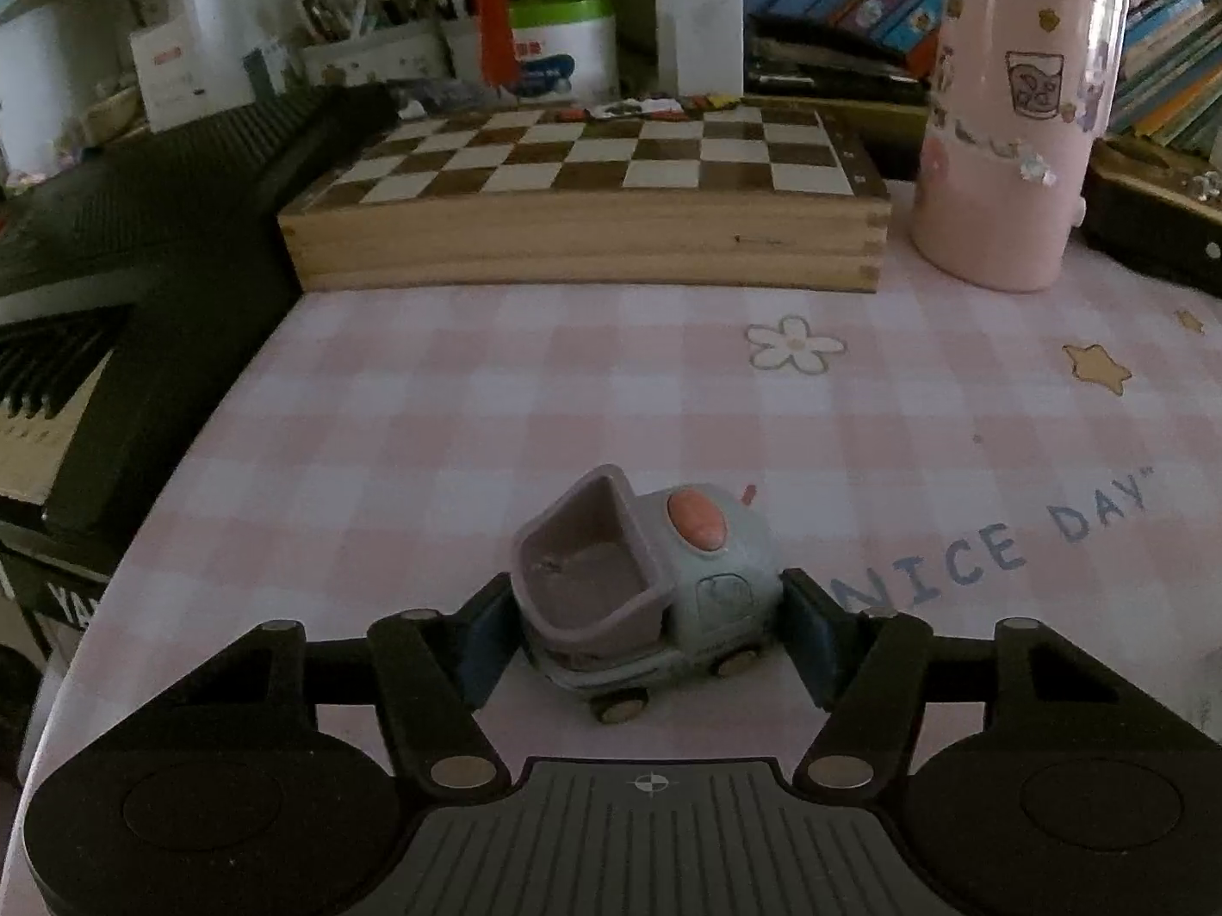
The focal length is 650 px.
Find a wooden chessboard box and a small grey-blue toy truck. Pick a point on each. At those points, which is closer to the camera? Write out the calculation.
Wooden chessboard box: at (584, 206), depth: about 25.1 cm
Small grey-blue toy truck: at (644, 593), depth: about 11.7 cm
Depths: 11.7 < 25.1
Closer to the camera: small grey-blue toy truck
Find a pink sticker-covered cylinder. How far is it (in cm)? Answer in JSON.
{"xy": [1010, 128], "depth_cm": 22.1}
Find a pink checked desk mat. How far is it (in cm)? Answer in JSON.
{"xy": [567, 386], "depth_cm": 23.0}
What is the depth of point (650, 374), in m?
0.23
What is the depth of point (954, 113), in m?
0.24
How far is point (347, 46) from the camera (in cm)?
43.8
